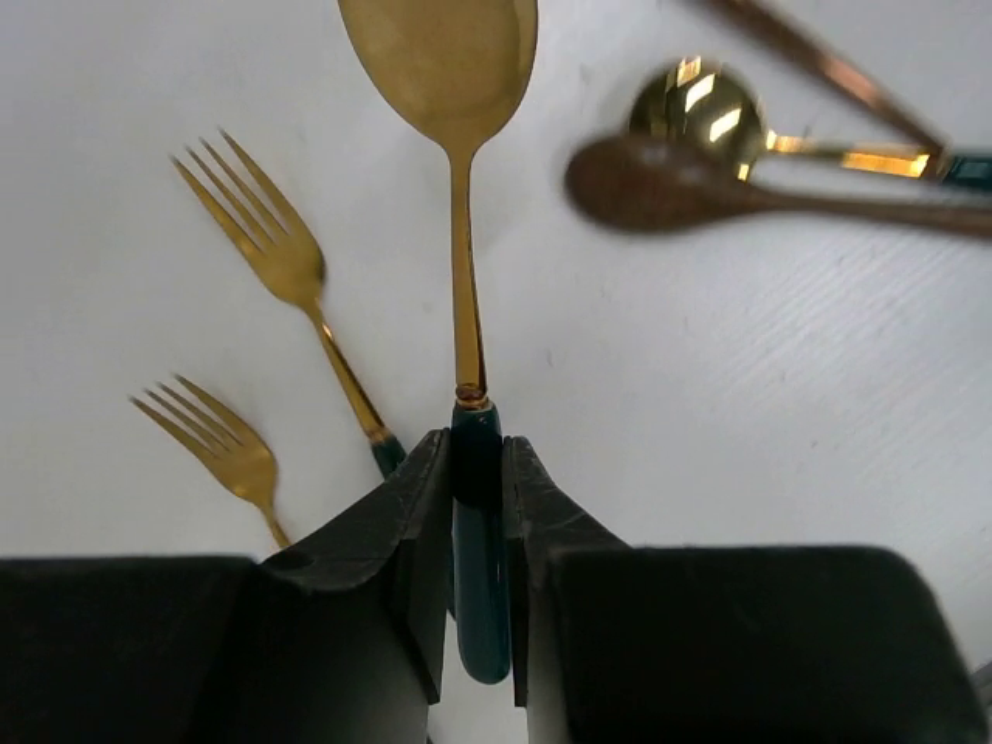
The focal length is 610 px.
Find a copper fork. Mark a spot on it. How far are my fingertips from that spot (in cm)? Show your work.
Where the fingertips would meet: pixel (476, 446), depth ≈ 14.9 cm
Copper fork: pixel (236, 456), depth ≈ 22.0 cm
Forward = object depth - fingertip depth = 22.0 - 14.9 = 7.1 cm
Right of the fingertips ≈ -9.0 cm
Down from the fingertips ≈ 1.1 cm
Total distance = √(forward² + right² + down²) = √(7.1² + (-9.0)² + 1.1²) = 11.5 cm
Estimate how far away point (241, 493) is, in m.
0.224
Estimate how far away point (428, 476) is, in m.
0.110
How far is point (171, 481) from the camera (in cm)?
22.6
